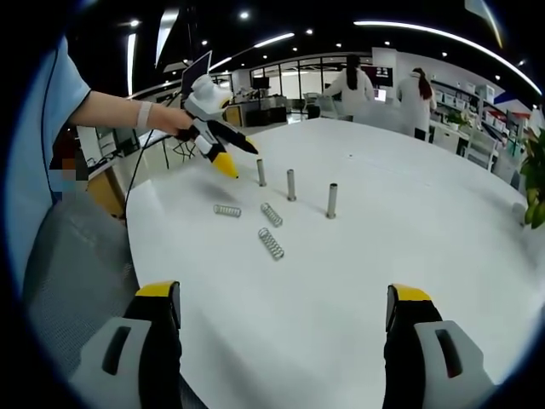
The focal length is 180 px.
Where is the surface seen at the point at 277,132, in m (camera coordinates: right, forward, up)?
(-0.013, 0.785, 0.353)

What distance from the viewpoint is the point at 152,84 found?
3.69m

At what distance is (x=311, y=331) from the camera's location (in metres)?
0.15

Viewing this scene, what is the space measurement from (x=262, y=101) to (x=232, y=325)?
524.7cm

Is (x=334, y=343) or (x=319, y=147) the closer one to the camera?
(x=334, y=343)

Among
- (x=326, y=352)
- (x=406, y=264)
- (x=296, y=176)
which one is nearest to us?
(x=326, y=352)

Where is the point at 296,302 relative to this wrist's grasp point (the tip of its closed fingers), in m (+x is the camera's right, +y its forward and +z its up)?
(0.014, 0.049, -0.039)

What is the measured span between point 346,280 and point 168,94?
21.990 feet

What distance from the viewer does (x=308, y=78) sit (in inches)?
182.79

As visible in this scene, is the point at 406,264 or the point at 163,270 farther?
the point at 163,270

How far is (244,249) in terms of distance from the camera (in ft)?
0.80

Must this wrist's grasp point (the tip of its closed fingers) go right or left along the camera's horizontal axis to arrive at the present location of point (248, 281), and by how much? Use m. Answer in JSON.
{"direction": "left", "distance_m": 0.042}

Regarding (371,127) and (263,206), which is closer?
(263,206)

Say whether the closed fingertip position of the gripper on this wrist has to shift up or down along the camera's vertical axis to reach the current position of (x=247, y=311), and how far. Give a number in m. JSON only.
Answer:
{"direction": "down", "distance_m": 0.048}

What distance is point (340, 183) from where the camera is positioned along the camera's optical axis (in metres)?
0.37

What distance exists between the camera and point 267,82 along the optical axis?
4.06 meters

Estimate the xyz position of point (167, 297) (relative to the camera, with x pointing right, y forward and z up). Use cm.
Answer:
(-6.0, 7.3, -4.7)

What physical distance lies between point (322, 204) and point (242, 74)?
662.1cm

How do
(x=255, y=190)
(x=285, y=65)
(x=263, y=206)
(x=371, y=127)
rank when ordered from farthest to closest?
(x=285, y=65) > (x=371, y=127) > (x=255, y=190) > (x=263, y=206)

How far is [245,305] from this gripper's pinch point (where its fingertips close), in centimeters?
7.8

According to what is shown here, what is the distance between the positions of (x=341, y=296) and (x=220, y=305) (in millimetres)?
134

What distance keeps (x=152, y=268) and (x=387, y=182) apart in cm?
48.9

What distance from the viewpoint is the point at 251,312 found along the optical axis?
16.8 centimetres

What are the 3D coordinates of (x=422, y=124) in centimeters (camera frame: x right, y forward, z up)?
(178.8, 154.5, 104.9)

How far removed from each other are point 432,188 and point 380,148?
0.918 ft

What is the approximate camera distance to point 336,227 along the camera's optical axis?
0.867ft

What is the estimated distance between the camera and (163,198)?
1.247 ft
